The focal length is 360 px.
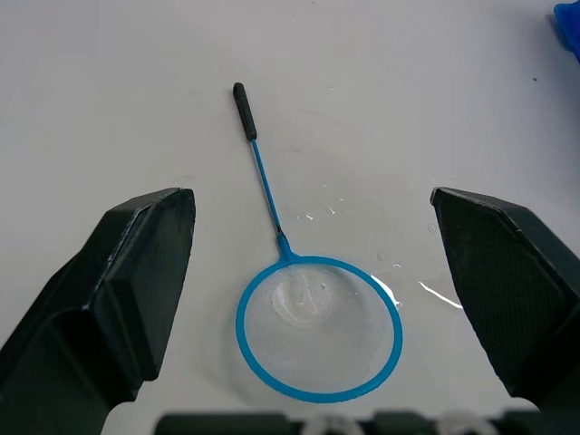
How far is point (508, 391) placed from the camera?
2.73 inches

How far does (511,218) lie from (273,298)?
0.337 ft

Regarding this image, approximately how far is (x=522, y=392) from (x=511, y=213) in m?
0.04

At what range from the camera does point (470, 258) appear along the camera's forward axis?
0.08 metres

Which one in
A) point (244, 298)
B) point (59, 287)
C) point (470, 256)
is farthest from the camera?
point (244, 298)

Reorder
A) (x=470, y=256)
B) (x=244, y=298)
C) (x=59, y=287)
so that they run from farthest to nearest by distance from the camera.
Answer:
1. (x=244, y=298)
2. (x=470, y=256)
3. (x=59, y=287)

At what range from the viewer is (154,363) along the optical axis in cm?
6.9

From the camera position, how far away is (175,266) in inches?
3.26

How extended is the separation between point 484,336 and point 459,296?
0.01 meters

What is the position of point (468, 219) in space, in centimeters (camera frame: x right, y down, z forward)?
(4.1, 0.1, 8.2)

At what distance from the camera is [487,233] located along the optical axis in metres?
0.07

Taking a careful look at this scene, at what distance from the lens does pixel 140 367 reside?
6.8 cm

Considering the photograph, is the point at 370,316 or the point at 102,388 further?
the point at 370,316

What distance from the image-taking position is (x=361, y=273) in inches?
6.27

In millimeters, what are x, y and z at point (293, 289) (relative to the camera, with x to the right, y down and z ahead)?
(1, 32, 155)

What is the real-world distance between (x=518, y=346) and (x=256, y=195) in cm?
12.5

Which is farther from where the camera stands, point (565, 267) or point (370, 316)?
point (370, 316)

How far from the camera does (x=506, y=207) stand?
0.07 m

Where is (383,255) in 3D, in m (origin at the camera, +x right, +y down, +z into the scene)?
(0.042, 0.017, 0.162)

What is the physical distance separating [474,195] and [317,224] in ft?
0.28

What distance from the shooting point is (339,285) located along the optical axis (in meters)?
0.16
